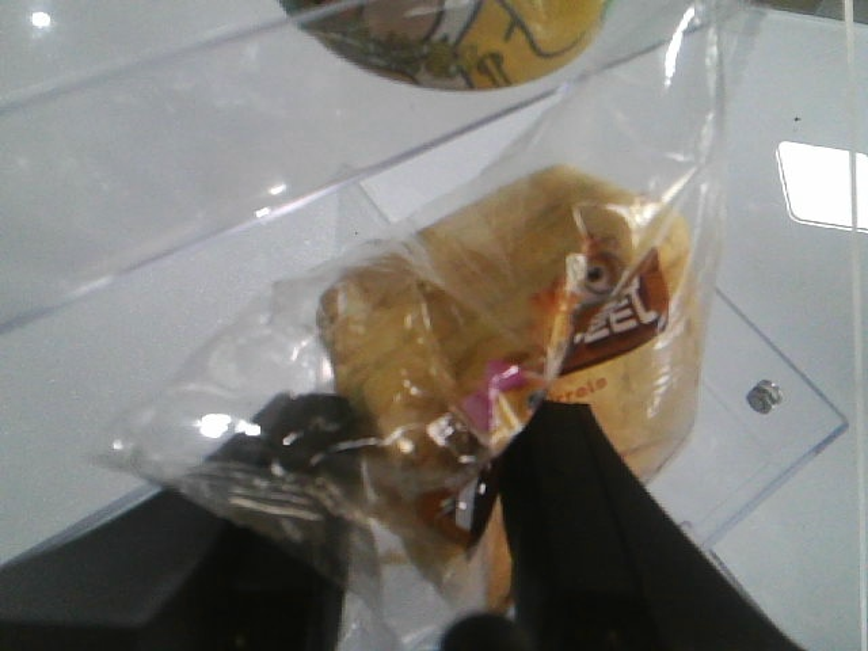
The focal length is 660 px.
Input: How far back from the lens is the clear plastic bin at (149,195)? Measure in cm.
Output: 33.3cm
